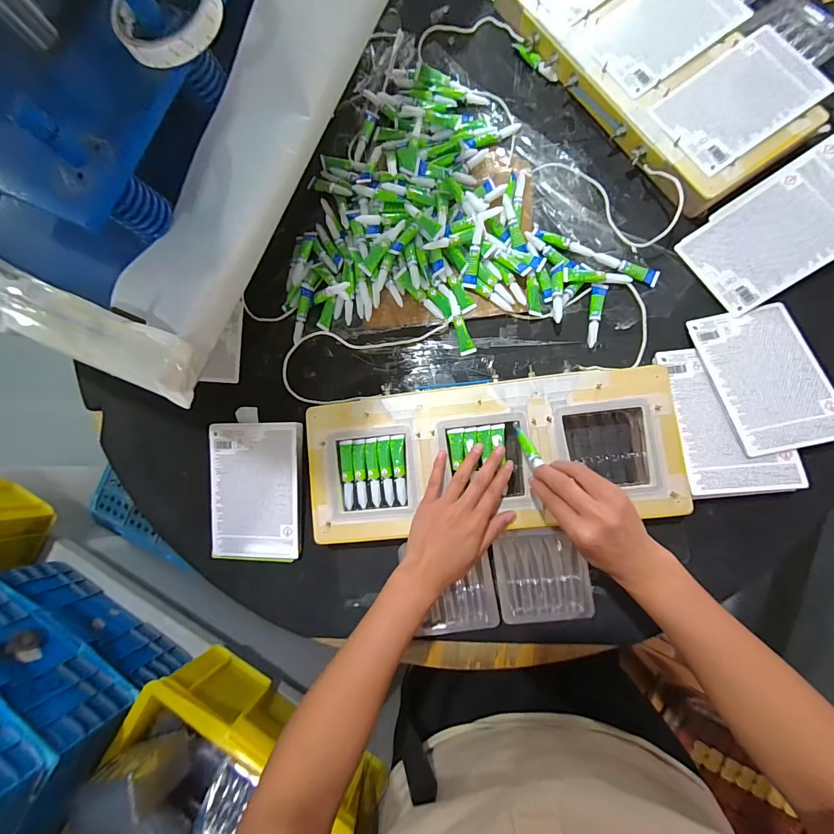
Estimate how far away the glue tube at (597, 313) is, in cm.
47.3
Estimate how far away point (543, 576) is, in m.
0.42
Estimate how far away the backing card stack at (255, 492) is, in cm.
48.7
